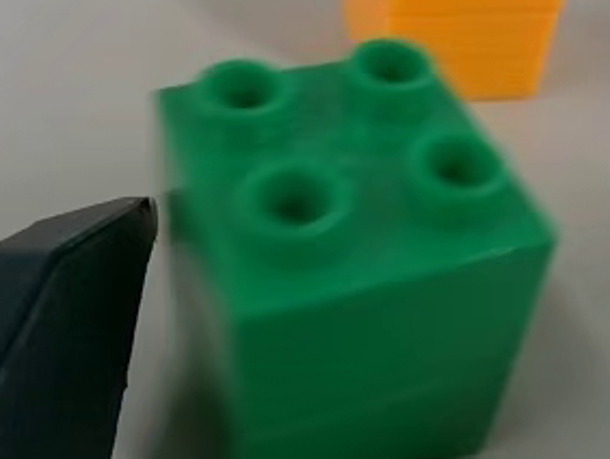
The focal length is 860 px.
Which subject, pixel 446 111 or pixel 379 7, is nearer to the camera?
pixel 446 111

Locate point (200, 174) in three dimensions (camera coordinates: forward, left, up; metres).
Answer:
(0.090, 0.011, 0.006)

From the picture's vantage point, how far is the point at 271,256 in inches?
3.15

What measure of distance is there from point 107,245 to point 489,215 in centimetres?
4.0

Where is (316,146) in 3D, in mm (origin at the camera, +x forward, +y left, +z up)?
(93, -1, 9)

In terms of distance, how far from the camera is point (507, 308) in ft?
0.294

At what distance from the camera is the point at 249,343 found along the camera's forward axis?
0.079 meters

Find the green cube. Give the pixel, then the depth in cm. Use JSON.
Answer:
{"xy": [353, 273], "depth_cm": 8.1}

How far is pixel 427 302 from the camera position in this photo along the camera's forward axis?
0.085m

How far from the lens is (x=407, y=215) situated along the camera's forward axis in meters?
0.087

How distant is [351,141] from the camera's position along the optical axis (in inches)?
3.67

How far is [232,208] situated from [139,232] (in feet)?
0.063

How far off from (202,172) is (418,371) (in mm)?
31

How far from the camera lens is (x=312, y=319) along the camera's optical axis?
0.262 feet

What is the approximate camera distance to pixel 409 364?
0.298ft

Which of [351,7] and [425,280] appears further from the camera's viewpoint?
[351,7]
